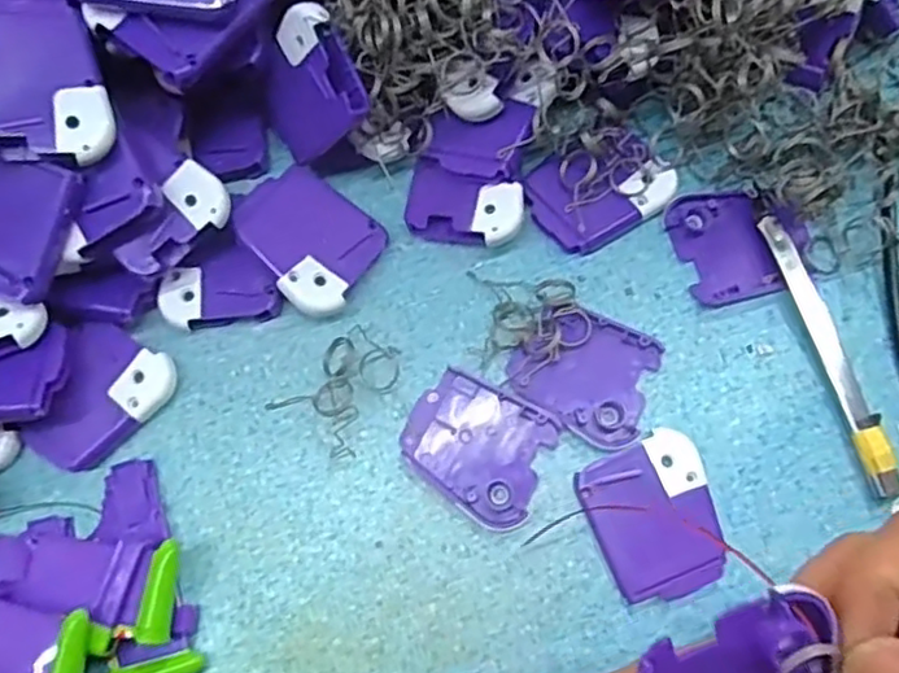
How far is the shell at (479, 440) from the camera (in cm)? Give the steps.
Edges: (408, 417), (537, 483)
Actual span ~ 6.1 cm
Span in pixels = sqrt((537 - 408)**2 + (483 - 417)**2) = 145 px
Focal length ~ 760 px
Distance from the camera = focal length * actual span / span in pixels = 760 * 6.1 / 145 = 32.0 cm
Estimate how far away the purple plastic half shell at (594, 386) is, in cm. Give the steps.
Edges: (513, 351), (644, 409)
Actual span ~ 6.2 cm
Span in pixels = sqrt((644 - 513)**2 + (409 - 351)**2) = 143 px
Distance from the camera = focal length * actual span / span in pixels = 760 * 6.2 / 143 = 33.0 cm
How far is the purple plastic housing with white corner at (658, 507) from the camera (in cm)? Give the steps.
Edges: (625, 449), (689, 596)
Actual span ~ 6.6 cm
Span in pixels = sqrt((689 - 625)**2 + (596 - 449)**2) = 160 px
Distance from the camera = focal length * actual span / span in pixels = 760 * 6.6 / 160 = 31.4 cm
